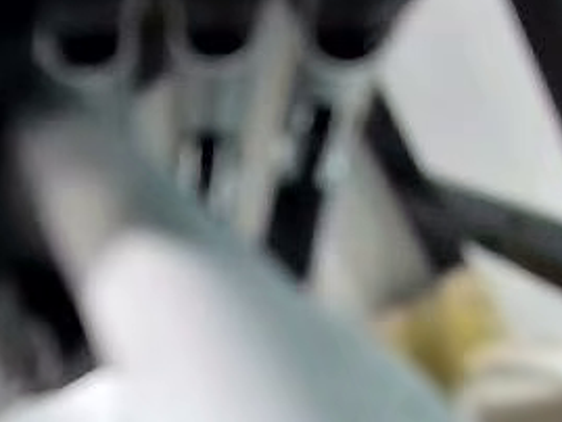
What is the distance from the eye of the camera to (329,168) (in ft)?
0.352

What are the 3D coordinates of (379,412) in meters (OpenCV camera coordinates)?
(0.008, 0.017, 0.056)

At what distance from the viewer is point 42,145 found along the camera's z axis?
6.8 cm

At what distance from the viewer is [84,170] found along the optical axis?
2.58 inches

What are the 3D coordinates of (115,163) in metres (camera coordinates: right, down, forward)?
(-0.017, -0.005, 0.067)

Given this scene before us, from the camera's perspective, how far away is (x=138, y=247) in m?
0.059

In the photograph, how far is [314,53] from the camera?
0.312 ft

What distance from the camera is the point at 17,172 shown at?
69 mm

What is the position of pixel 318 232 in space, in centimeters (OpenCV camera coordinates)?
(0.6, 0.4, 11.3)

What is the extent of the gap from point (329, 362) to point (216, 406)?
0.045 feet

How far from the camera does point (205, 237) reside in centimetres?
6.3

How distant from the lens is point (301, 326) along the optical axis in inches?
2.36

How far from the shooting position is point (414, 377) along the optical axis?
0.077 metres
